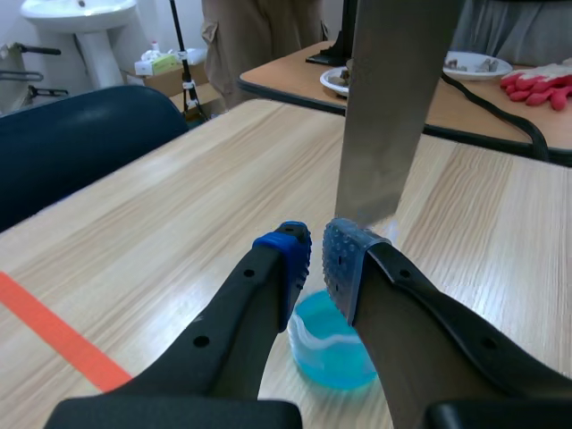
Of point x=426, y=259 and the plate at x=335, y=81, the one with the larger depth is the plate at x=335, y=81.
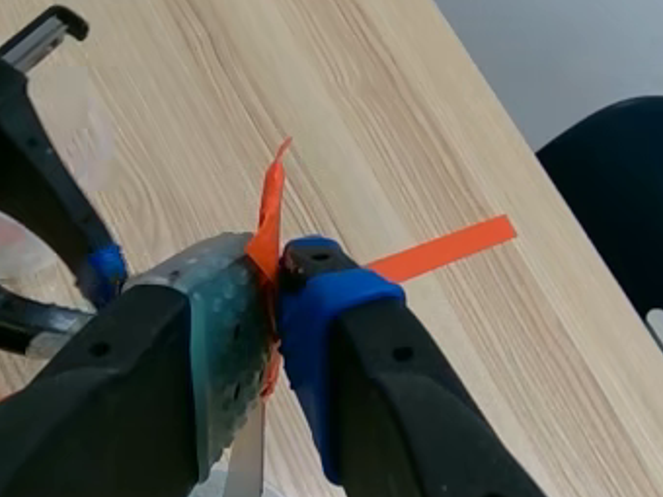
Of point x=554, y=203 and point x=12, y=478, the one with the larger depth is point x=554, y=203.
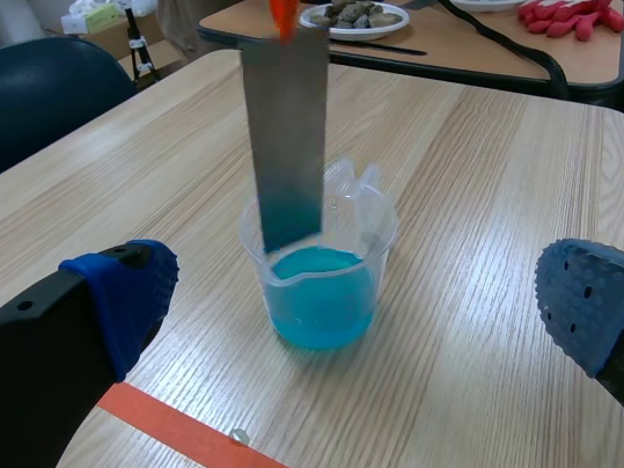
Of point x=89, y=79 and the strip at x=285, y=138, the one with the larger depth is point x=89, y=79.
